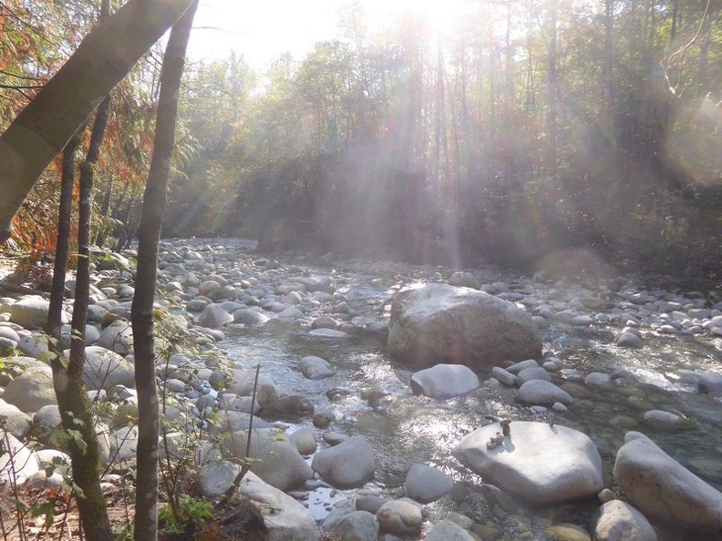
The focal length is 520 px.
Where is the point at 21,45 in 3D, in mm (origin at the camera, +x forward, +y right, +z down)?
(3082, -2009, -1335)

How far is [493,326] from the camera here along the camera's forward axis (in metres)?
6.37

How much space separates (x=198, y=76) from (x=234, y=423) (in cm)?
218

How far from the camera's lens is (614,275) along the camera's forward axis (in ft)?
39.3

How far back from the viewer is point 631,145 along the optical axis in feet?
41.7

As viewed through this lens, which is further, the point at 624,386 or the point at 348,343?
the point at 348,343

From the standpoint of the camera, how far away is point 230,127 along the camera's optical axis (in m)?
28.9

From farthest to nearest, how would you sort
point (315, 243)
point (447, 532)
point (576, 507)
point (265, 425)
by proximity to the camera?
point (315, 243)
point (265, 425)
point (576, 507)
point (447, 532)

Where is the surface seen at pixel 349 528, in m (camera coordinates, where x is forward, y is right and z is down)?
(2.82, -0.06, 1.40)

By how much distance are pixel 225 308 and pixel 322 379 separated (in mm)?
3790

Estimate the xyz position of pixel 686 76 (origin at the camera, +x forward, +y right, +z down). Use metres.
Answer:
(10.25, 6.41, -3.83)

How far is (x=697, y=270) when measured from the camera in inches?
424

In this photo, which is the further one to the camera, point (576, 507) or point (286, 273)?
point (286, 273)

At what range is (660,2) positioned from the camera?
41.2 feet

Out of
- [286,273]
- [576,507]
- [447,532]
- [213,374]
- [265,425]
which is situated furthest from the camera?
[286,273]

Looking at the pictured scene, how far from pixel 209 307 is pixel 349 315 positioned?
2.32m

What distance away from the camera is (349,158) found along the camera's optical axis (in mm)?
22156

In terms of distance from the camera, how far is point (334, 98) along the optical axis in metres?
22.4

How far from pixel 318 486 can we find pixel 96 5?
3204mm

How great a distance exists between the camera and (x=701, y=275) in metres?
10.6

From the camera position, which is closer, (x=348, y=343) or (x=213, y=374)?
(x=213, y=374)

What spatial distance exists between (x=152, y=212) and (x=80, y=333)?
2.13 ft

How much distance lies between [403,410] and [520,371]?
63.3 inches
